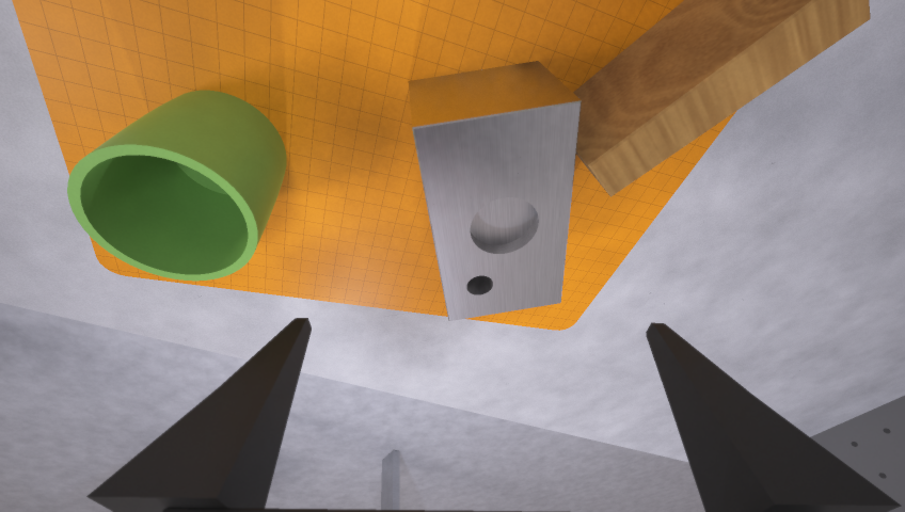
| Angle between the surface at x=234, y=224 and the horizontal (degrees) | 88 deg |
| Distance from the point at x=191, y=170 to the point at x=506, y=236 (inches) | 6.2 inches |
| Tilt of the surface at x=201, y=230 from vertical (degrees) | 1 deg |
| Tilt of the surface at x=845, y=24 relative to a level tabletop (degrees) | 0 deg |
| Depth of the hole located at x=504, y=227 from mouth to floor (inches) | 0.3 inches |
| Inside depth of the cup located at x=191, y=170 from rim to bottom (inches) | 2.3 inches |
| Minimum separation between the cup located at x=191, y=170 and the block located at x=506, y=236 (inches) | 2.5 inches |
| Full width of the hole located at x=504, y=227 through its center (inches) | 1.2 inches |
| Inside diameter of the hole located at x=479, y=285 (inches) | 0.5 inches |
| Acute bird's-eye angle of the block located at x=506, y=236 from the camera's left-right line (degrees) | 83 deg |
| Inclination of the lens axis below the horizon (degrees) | 49 deg |
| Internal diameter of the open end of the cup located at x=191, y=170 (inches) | 2.1 inches |
